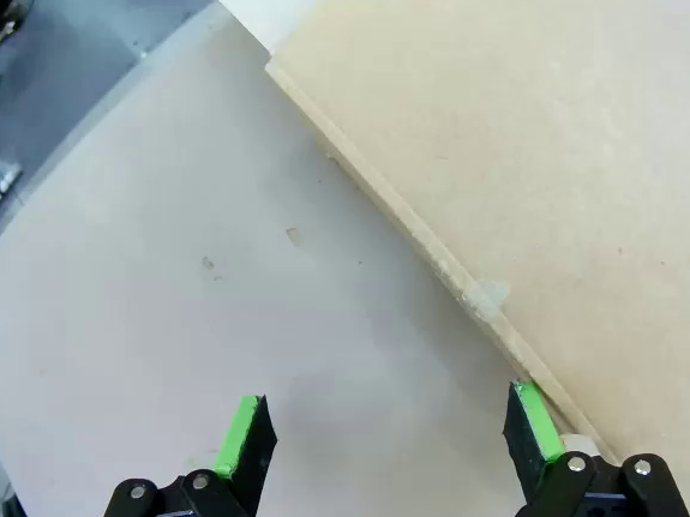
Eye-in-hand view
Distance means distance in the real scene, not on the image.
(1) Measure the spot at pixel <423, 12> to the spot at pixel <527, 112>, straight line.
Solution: 0.053 m
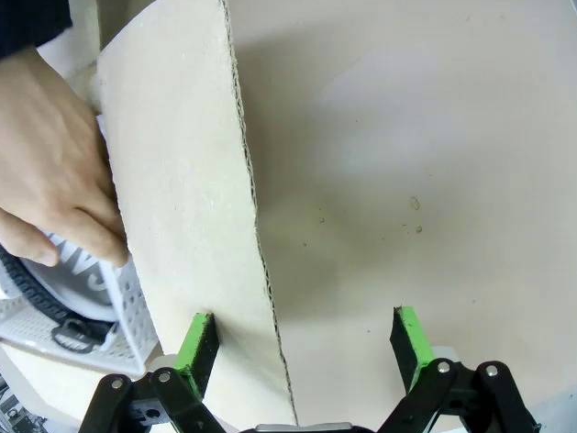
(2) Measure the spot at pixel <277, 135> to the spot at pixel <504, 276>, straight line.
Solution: 0.234 m
